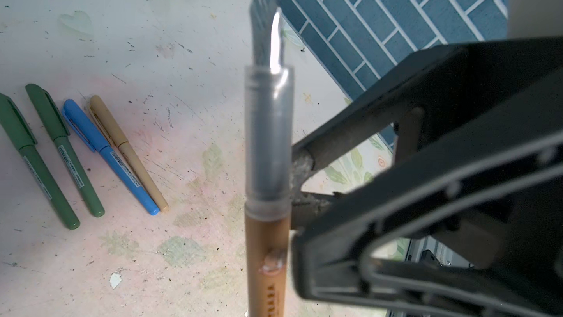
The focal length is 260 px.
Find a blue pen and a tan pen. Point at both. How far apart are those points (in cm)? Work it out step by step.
Blue pen: at (78, 119), depth ≈ 26.7 cm
Tan pen: at (104, 119), depth ≈ 28.1 cm
Offset across the image ≈ 1.8 cm
Depth offset = 28.1 − 26.7 = 1.4 cm
Total distance = √(offset across the image² + depth offset²) = √(1.8² + 1.4²) = 2.3 cm
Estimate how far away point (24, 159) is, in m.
0.24
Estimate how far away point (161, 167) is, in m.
0.31
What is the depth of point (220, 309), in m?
0.28
